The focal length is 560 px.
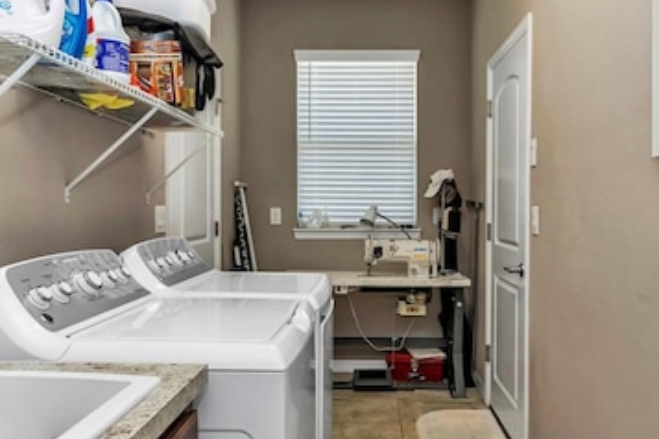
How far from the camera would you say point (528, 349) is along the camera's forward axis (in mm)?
2410

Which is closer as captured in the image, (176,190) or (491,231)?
(176,190)

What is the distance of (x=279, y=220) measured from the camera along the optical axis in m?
3.99

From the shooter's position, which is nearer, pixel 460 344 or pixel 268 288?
pixel 268 288

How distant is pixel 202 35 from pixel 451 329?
240 cm

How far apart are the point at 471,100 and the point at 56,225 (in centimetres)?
289

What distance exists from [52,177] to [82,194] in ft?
0.56

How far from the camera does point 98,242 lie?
190cm

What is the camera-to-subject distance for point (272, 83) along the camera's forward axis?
397cm

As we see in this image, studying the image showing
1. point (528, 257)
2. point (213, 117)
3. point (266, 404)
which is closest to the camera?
point (266, 404)

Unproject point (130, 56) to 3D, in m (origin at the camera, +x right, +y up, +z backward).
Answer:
(-0.56, 0.46, -1.61)

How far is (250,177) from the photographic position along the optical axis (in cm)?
401

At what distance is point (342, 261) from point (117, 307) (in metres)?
2.55

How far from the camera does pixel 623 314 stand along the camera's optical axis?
150cm

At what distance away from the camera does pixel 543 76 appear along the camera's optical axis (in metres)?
2.23

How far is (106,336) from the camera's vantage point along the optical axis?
47.5 inches

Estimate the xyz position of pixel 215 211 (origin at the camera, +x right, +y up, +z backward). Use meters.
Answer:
(-0.66, 0.05, -3.32)

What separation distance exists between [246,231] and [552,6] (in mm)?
2281

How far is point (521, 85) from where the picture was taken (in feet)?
8.50

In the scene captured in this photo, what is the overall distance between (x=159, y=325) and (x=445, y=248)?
9.05ft

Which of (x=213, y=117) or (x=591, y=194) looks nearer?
(x=591, y=194)

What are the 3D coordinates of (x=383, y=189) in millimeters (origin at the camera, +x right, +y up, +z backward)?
(381, 217, -3936)

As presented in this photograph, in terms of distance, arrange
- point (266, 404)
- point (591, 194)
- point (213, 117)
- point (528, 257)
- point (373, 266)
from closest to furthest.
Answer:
1. point (266, 404)
2. point (591, 194)
3. point (528, 257)
4. point (213, 117)
5. point (373, 266)
